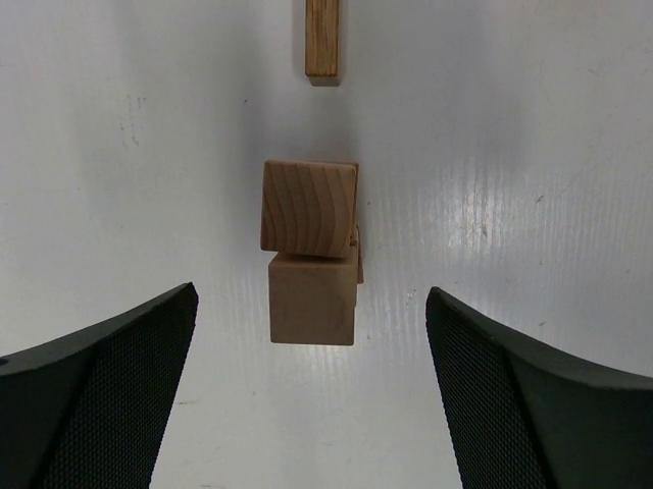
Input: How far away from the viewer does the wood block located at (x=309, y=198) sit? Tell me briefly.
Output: 131 mm, roughly.
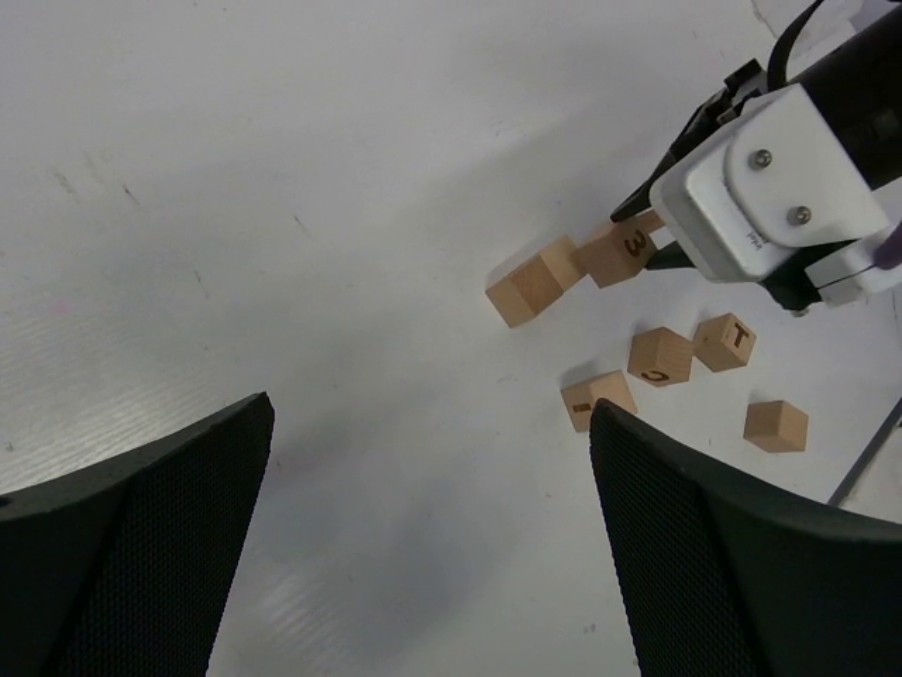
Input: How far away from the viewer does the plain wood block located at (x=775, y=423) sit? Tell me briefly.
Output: 404 mm, roughly.
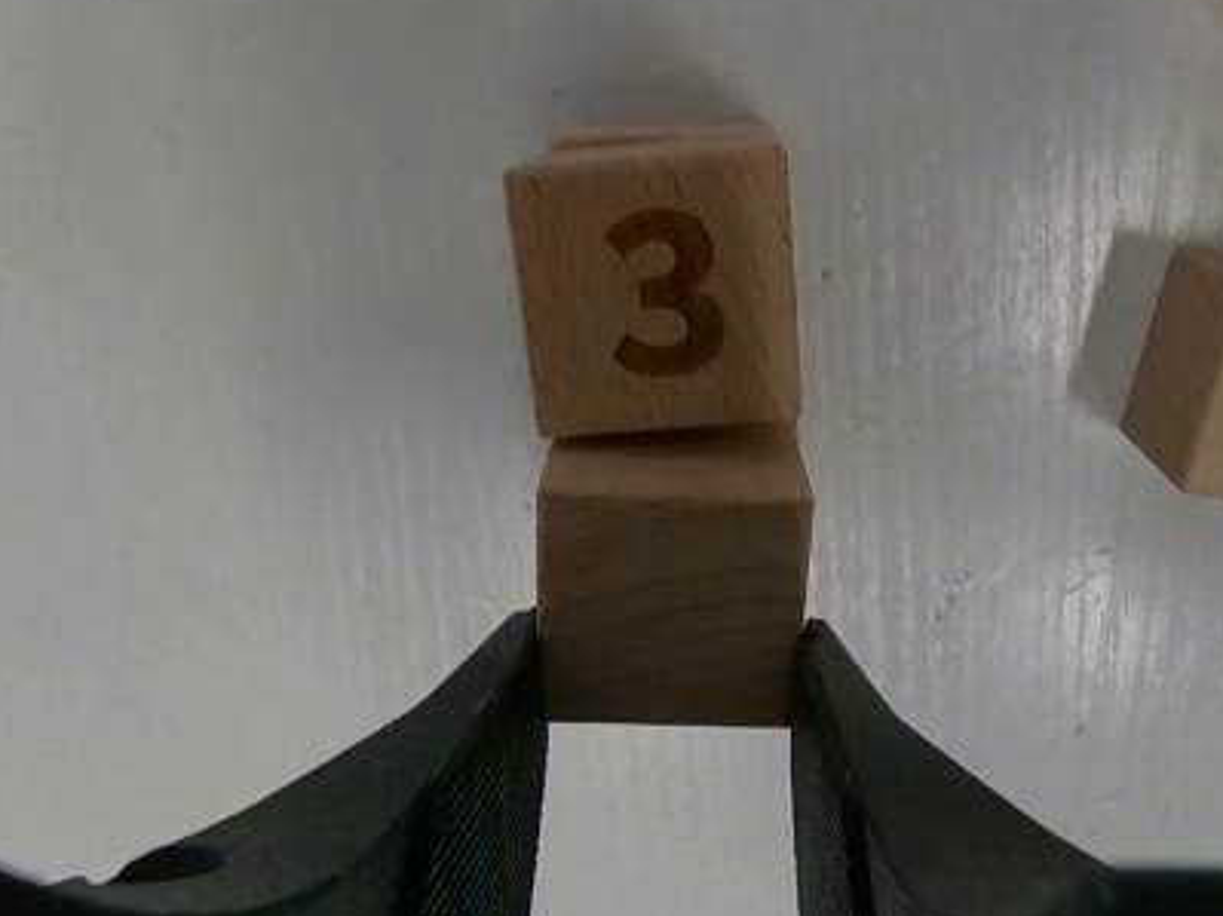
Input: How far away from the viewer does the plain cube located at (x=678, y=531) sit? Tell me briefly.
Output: 130 mm, roughly.
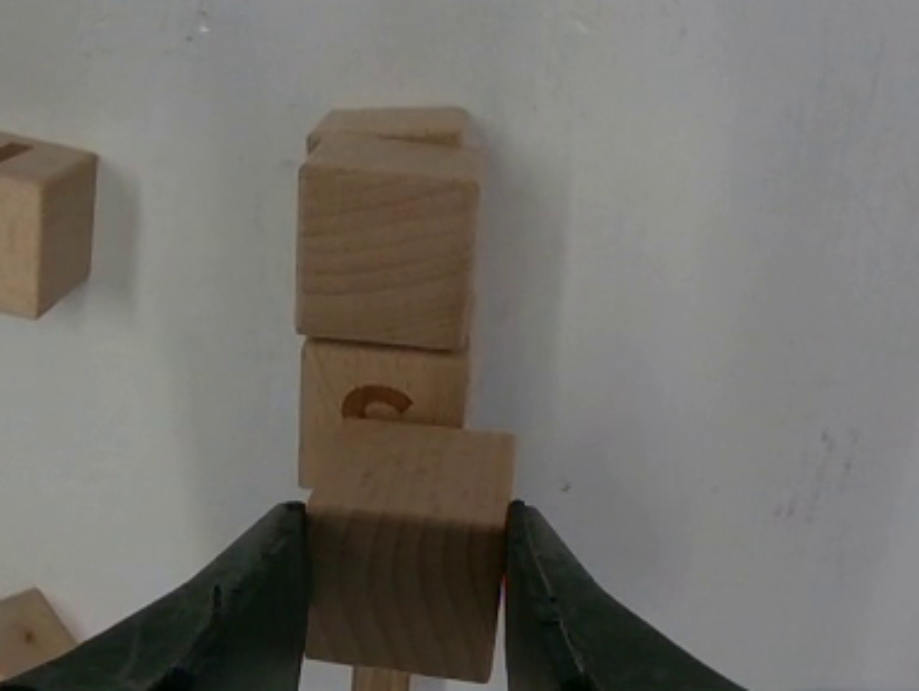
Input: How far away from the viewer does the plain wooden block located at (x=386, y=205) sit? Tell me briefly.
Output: 155 mm, roughly.
